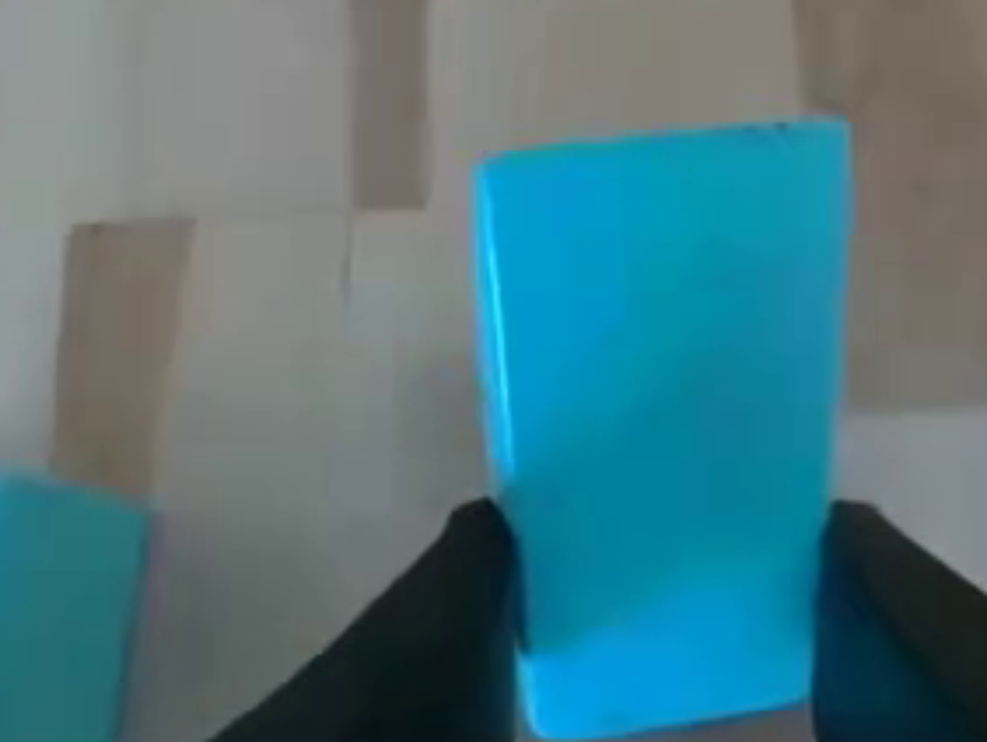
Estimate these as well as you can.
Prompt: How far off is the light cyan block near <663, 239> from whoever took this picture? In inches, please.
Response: It's 3.5 inches away.

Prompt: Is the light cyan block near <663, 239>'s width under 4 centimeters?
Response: Yes

